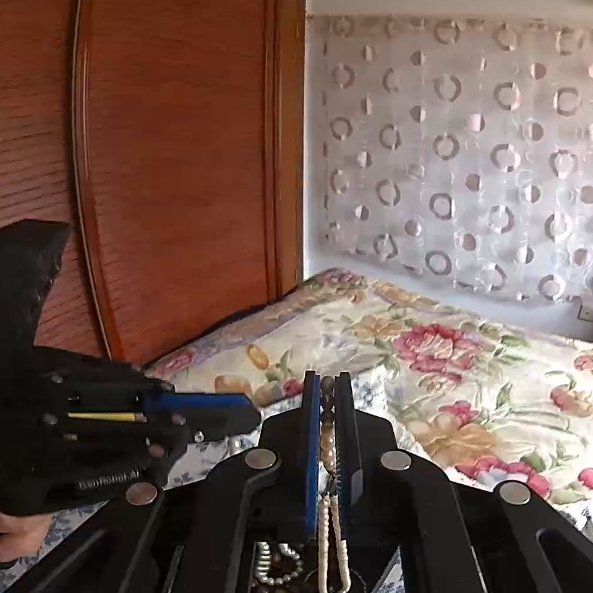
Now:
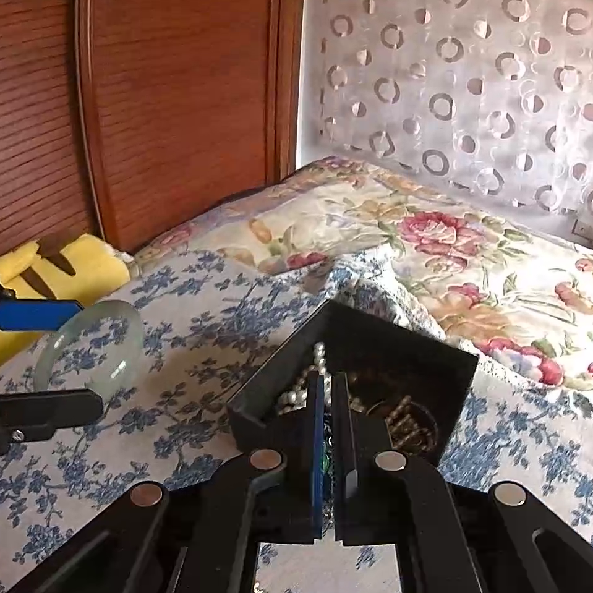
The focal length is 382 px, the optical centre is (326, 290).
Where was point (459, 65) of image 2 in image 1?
[455, 162]
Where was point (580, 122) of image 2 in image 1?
[578, 206]
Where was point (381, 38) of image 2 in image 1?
[379, 139]
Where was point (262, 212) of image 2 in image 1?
[259, 337]
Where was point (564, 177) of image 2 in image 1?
[565, 265]
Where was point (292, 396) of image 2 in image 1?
hidden
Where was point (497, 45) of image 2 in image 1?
[491, 137]
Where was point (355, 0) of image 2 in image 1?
[352, 101]
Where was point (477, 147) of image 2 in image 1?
[478, 244]
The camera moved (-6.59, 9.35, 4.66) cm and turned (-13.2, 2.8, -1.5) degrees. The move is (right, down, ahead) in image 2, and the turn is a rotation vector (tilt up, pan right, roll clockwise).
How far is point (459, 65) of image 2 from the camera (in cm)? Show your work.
Same point in image 1: (455, 162)
Lens distortion: too large to triangulate
Estimated depth ~ 162.0 cm
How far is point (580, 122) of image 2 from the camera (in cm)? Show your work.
Same point in image 1: (578, 206)
Lens distortion: too large to triangulate
Estimated depth ~ 143.5 cm
